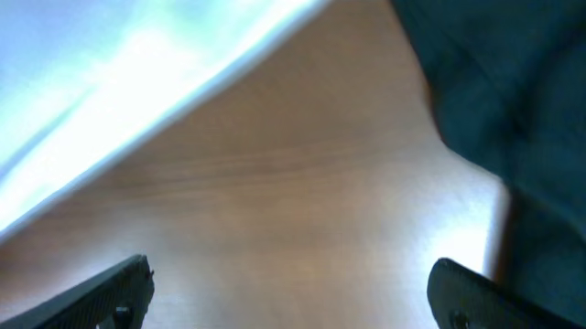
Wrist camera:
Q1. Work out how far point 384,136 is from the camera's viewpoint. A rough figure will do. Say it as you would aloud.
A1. two hundred thirty-three millimetres

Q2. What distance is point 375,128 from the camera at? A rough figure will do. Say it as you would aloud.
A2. two hundred thirty-three millimetres

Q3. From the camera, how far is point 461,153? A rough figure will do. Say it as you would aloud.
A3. two hundred twenty-one millimetres

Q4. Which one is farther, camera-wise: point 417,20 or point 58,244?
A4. point 58,244

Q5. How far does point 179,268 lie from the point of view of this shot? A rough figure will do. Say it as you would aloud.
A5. two hundred eighty-seven millimetres

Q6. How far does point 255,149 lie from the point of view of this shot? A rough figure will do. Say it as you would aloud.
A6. two hundred fifty millimetres

